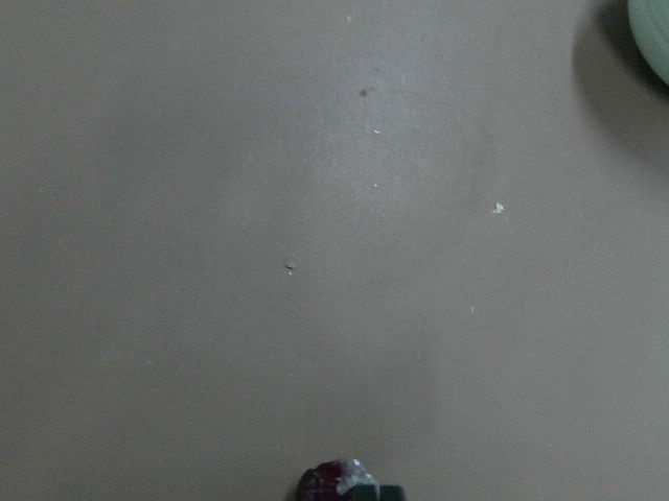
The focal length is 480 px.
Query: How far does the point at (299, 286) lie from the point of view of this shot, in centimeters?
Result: 20.3 cm.
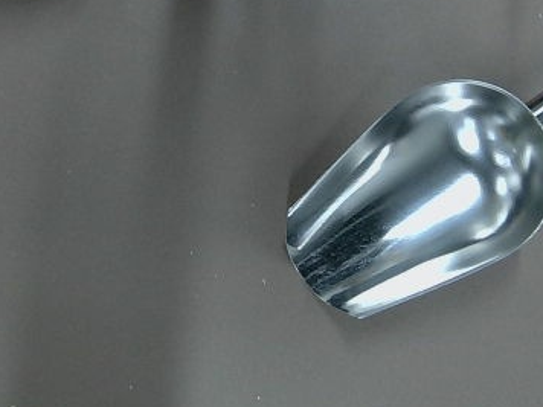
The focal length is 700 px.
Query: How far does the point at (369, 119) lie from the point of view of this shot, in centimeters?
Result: 40.6 cm.
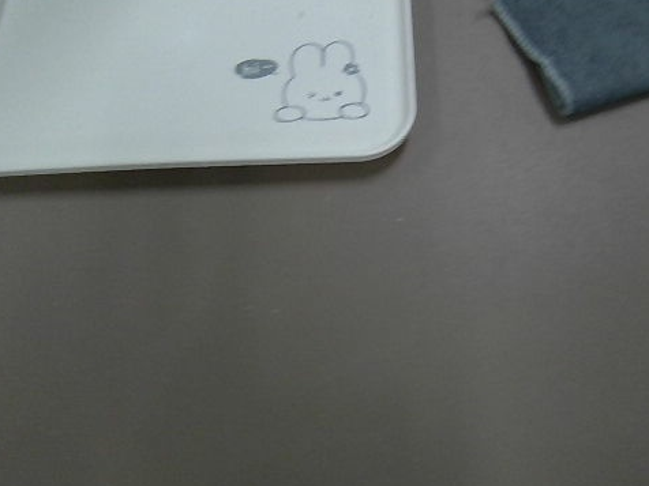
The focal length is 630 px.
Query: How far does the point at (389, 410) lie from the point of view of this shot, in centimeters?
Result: 32.5 cm.
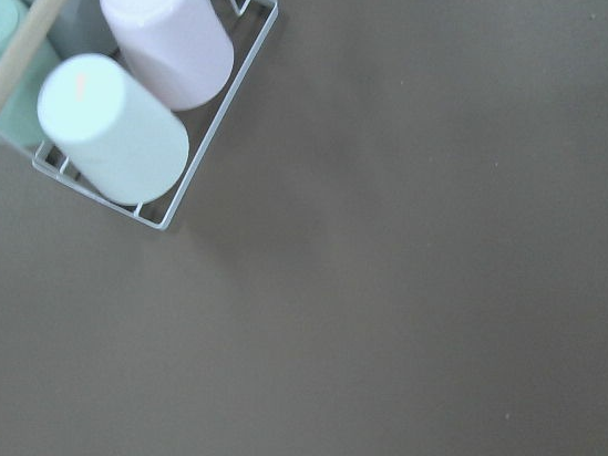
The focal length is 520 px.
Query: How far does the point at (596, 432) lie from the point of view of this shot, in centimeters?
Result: 40.8 cm.
